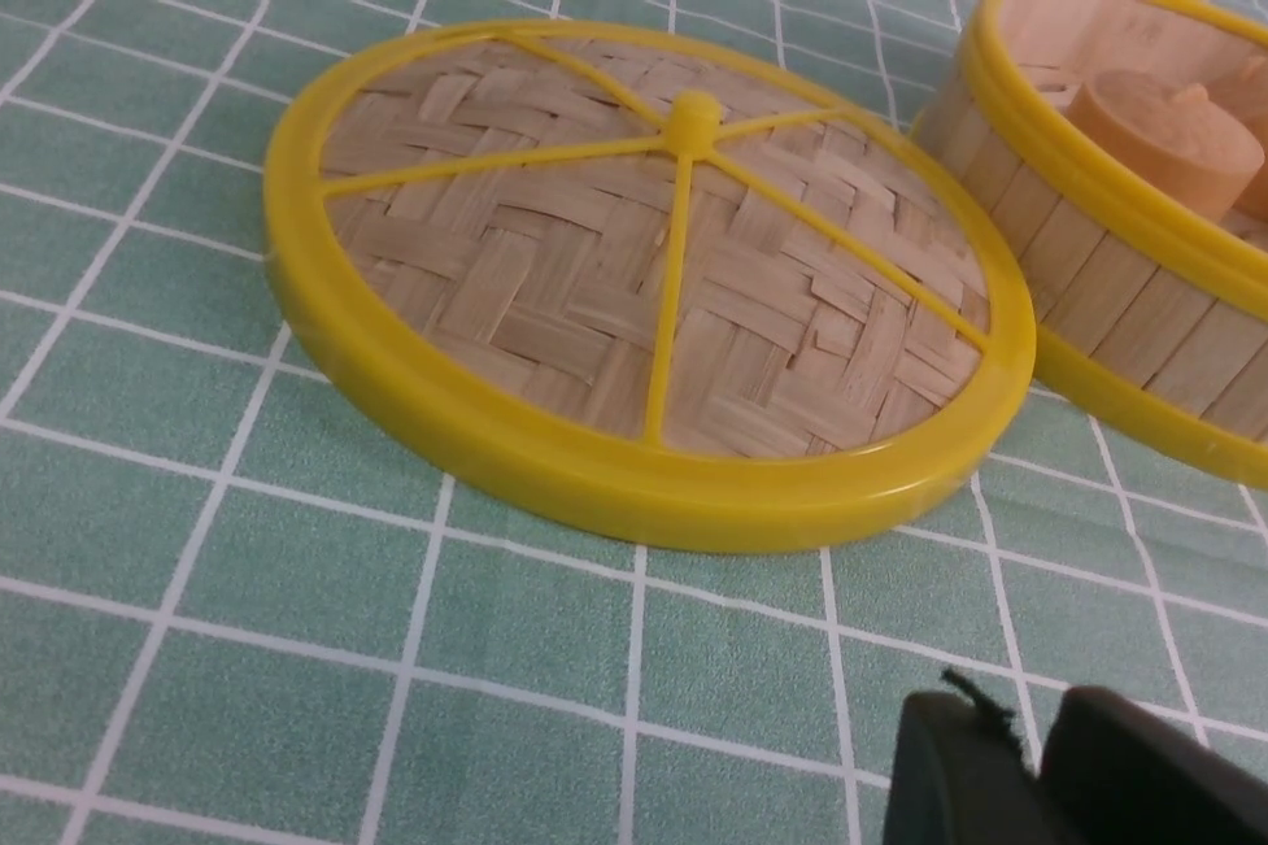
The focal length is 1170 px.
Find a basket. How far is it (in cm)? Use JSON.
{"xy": [571, 196], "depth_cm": 29.9}
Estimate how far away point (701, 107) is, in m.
0.312
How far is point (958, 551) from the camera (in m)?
0.299
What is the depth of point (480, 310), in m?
0.276
